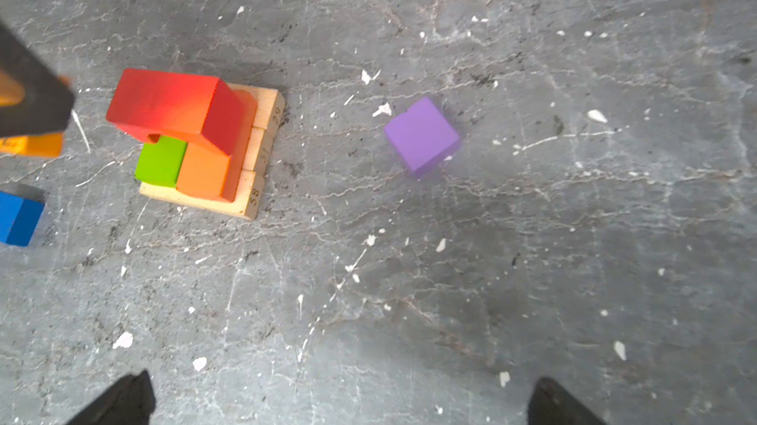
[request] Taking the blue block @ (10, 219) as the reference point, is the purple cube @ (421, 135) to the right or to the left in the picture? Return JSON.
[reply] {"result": "right"}
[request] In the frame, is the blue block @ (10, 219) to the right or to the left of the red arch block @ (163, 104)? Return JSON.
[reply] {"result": "left"}
